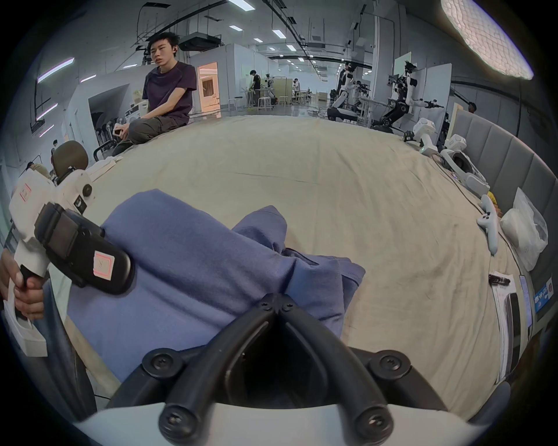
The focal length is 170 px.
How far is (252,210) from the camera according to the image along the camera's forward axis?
211 mm

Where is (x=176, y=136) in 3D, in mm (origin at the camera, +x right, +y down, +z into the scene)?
(-468, -397, 588)

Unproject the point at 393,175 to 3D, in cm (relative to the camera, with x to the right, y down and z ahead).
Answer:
(26.1, -11.0, 30.9)

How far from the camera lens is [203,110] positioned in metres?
5.318

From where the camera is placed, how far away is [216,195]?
0.234m

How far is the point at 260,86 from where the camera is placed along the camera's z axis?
4.775m

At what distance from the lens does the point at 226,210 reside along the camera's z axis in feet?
0.691

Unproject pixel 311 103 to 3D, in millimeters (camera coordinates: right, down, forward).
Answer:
(1215, -4534, 5097)

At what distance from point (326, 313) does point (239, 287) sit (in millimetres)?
60

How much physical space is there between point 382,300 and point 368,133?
77.2 cm

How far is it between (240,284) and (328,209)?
15.4 centimetres

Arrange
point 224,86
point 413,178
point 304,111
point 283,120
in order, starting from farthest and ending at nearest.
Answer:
1. point 224,86
2. point 304,111
3. point 283,120
4. point 413,178

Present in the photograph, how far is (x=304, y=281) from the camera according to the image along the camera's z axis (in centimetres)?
10.2

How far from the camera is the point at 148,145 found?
556 millimetres

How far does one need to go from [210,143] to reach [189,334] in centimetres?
49.7

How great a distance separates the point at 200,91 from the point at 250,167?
25.266ft

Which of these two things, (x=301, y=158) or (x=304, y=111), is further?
(x=304, y=111)

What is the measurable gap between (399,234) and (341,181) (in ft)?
0.437

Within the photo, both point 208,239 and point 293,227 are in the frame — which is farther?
point 293,227

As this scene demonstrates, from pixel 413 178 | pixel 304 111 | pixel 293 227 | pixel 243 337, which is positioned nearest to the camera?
pixel 243 337

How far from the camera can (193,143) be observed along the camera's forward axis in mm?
457

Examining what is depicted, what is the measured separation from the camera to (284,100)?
5202 millimetres

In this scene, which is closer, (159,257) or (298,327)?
(298,327)
